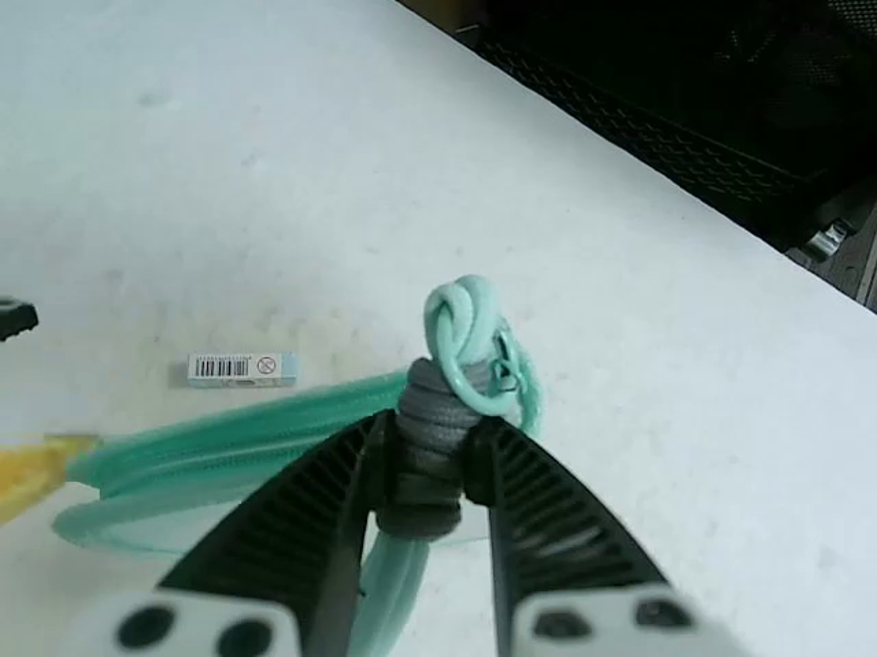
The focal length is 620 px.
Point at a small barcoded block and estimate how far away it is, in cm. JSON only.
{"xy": [244, 368], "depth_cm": 34.5}
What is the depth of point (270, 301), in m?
0.383
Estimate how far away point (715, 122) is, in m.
0.574
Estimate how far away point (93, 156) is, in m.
0.395
